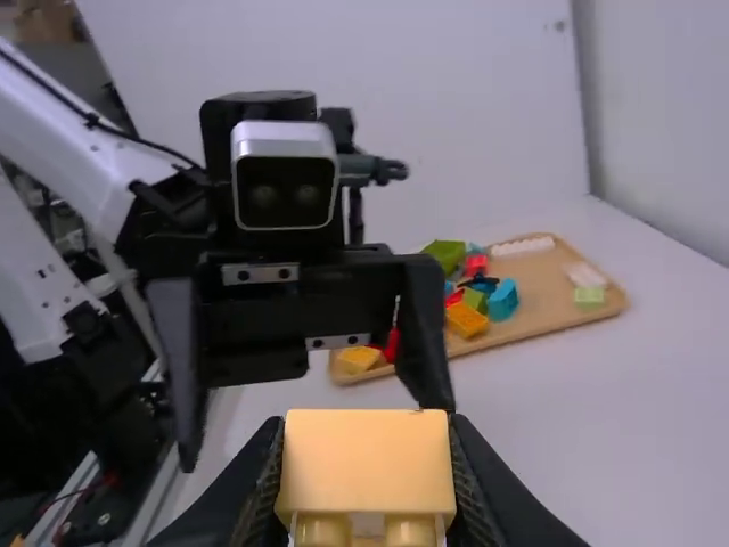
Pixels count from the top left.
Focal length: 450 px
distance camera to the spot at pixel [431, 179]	0.850 m.
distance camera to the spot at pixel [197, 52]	0.747 m.
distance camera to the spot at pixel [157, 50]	0.742 m.
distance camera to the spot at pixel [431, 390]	0.189 m.
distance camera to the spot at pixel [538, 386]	0.455 m.
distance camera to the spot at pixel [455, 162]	0.838 m.
